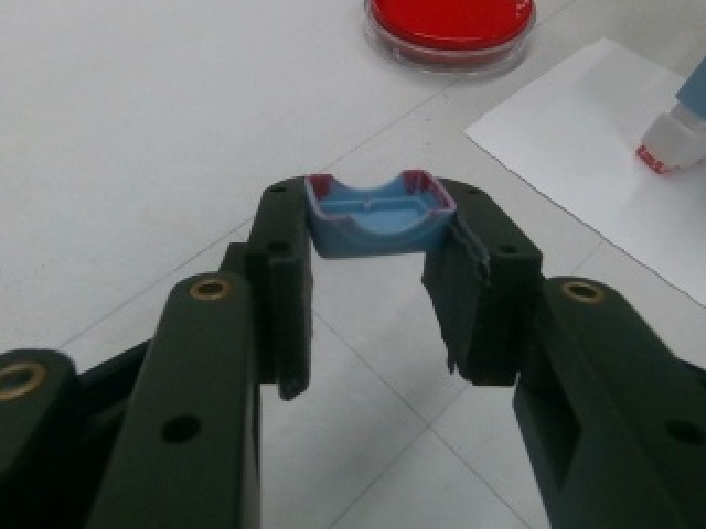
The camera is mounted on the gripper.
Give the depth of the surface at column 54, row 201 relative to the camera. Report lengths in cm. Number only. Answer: 17.5
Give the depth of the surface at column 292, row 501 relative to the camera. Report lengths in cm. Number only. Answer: 12.3
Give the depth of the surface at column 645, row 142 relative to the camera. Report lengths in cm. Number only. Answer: 18.6
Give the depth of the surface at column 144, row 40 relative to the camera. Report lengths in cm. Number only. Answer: 23.0
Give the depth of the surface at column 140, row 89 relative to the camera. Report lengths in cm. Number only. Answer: 21.1
